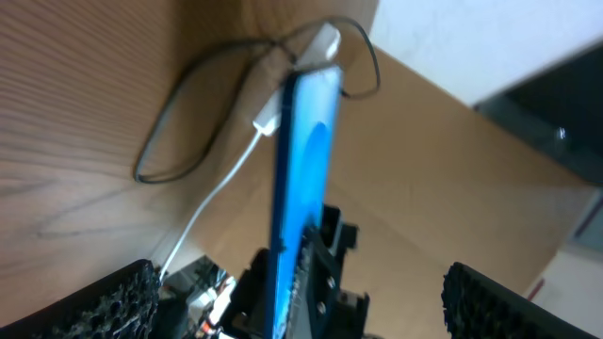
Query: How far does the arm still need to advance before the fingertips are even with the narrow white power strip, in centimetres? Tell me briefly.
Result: About 44.6cm along the axis.
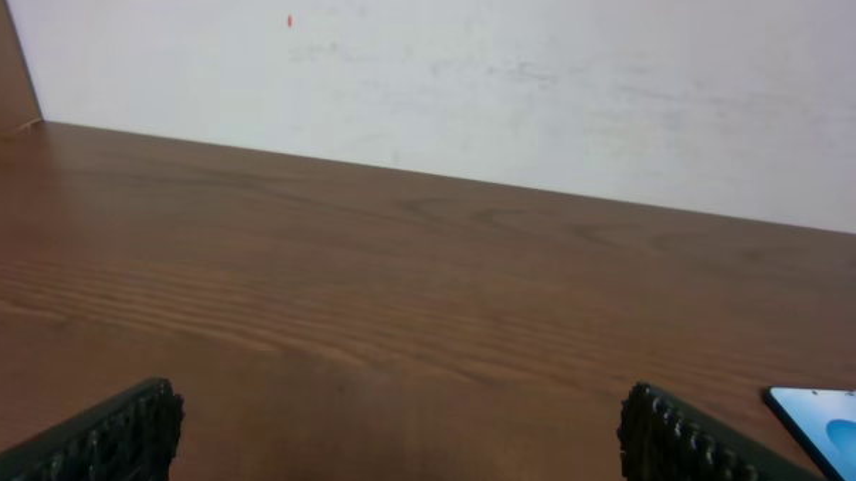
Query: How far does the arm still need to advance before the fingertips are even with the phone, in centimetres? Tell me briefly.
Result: About 16.0cm along the axis.
